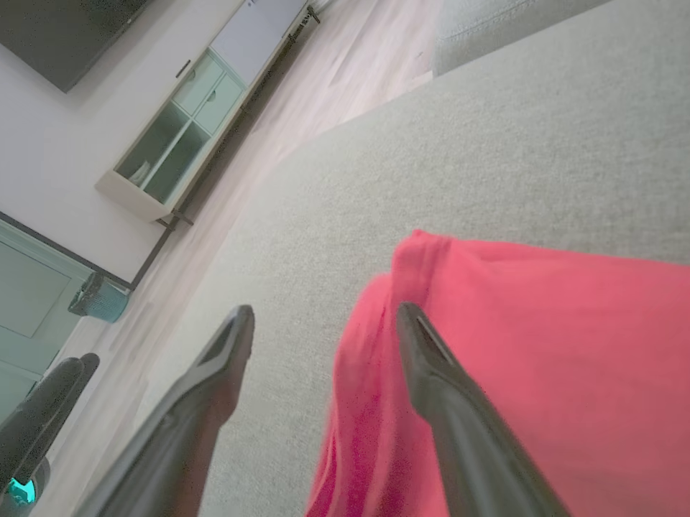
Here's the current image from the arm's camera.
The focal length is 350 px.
what depth is the teal bin at [101, 298] at -> ~196.8 cm
what depth is point [300, 322] at -> ~28.5 cm
what depth is point [298, 369] at -> ~25.5 cm
what depth is point [73, 39] at -> ~202.1 cm
